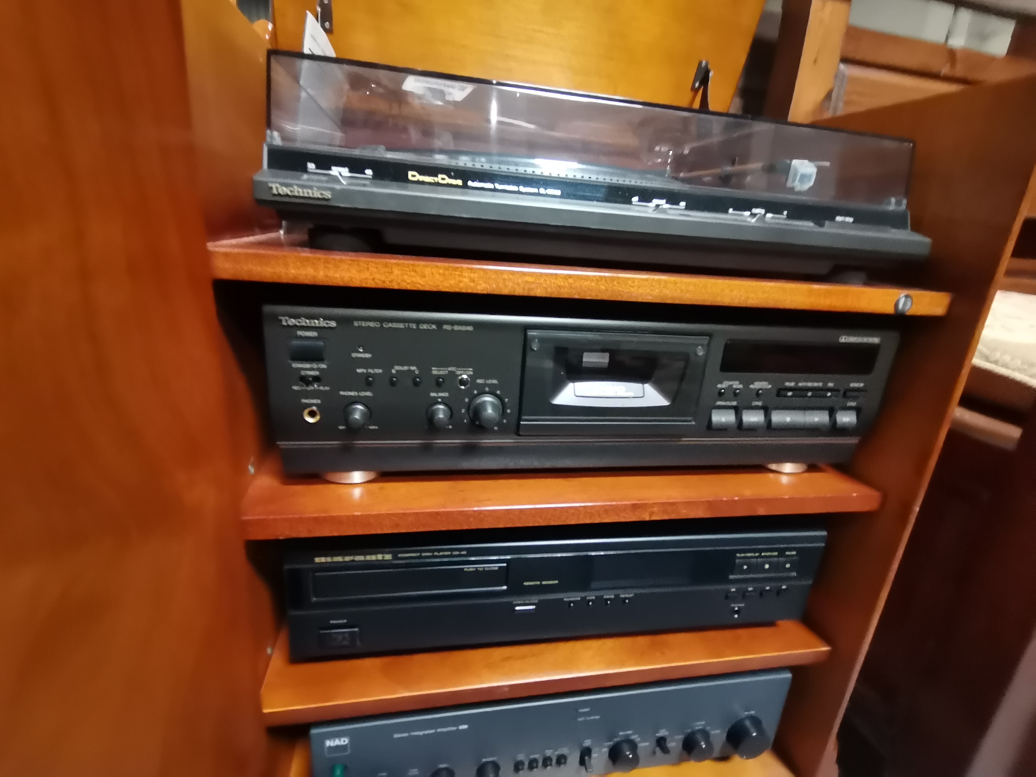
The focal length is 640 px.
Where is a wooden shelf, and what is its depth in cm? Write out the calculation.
Pixel: (550, 281)
Opposite edges: (214, 260), (949, 302)
Size in pixels = sqrt((949 - 214)^2 + (302 - 260)^2) = 736 px
Actual size ≈ 44.0 cm
Distance = focal length * actual size / size in pixels = 640 * 44.0 / 736 = 38.3 cm
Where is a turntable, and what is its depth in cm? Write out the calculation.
Pixel: (570, 176)
Opposite edges: (269, 140), (906, 212)
Size in pixels = sqrt((906 - 269)^2 + (212 - 140)^2) = 641 px
Actual size ≈ 43.2 cm
Distance = focal length * actual size / size in pixels = 640 * 43.2 / 641 = 43.1 cm
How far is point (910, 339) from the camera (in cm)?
48.0
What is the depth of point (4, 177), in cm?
21.3
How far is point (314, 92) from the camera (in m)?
0.425
